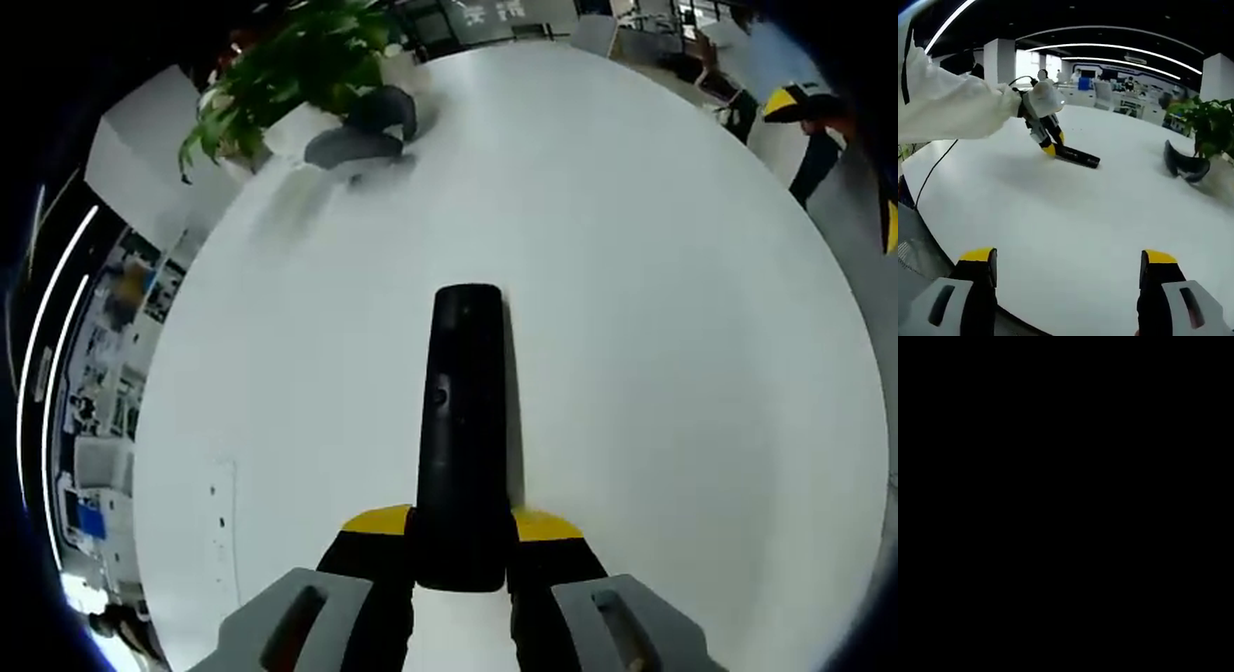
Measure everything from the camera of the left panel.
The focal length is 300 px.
1. What depth does the camera see the point at (585, 388) at?
Its depth is about 142 millimetres.
2. What depth does the camera see the remote at (461, 436) at?
Its depth is about 117 millimetres.
3. What depth does the camera see the point at (612, 522) at?
Its depth is about 113 millimetres.
